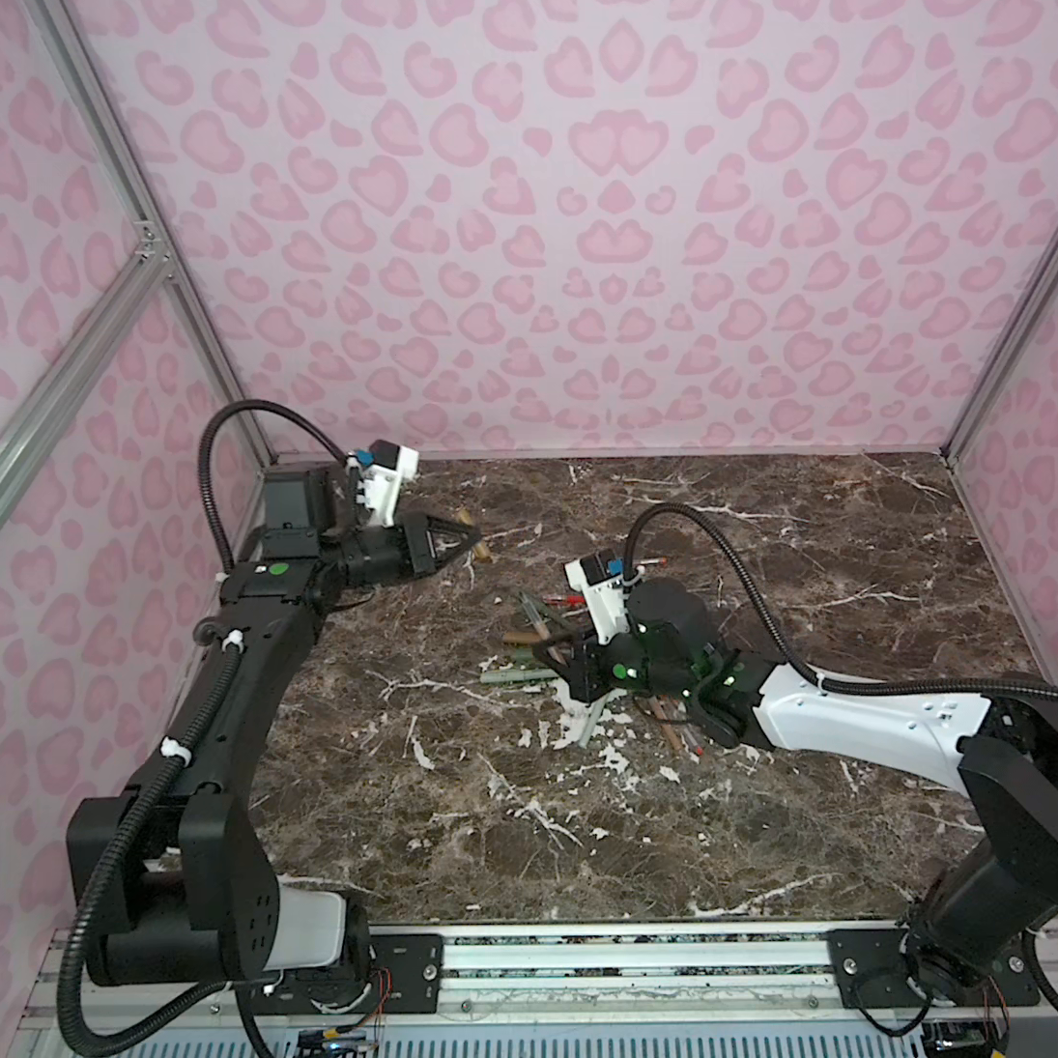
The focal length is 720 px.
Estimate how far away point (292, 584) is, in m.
0.587
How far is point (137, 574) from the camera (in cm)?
94.1
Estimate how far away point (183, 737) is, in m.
0.465
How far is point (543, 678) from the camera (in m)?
0.968
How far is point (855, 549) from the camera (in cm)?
110.7
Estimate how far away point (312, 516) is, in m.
0.651
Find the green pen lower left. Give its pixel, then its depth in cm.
(507, 674), 96.3 cm
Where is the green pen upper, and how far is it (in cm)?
(581, 630), 75.4 cm
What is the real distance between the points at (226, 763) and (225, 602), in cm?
16.3
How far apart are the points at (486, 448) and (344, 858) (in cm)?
68.0
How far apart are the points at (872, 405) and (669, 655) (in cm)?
74.7
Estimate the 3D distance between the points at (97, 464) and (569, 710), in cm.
64.9
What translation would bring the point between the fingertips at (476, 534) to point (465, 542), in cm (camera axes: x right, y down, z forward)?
-1.0, 0.8, -2.1
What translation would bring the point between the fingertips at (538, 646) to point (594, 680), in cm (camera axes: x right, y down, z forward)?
6.1, 1.9, -8.4
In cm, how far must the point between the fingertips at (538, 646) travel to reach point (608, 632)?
10.9
